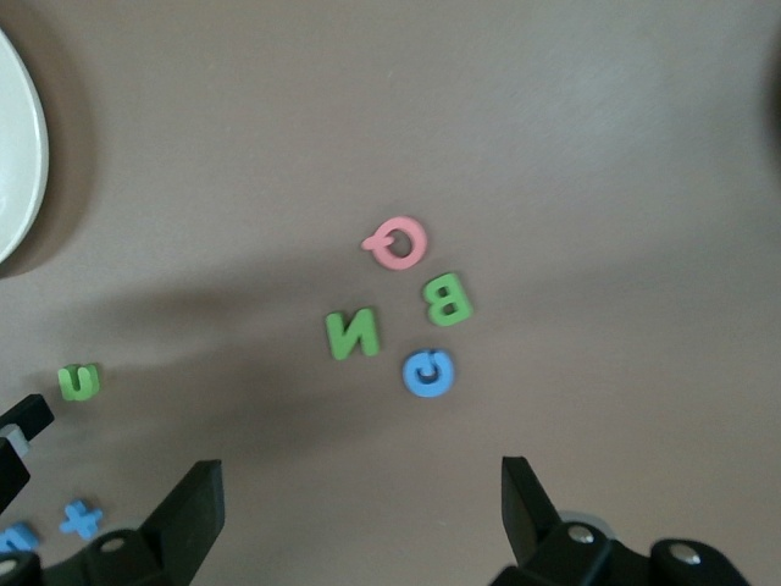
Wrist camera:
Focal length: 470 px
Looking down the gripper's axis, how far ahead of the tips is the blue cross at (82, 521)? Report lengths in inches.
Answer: Estimated 6.7 in.
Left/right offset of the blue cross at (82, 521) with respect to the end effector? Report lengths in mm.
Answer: Estimate: 218 mm to the left.
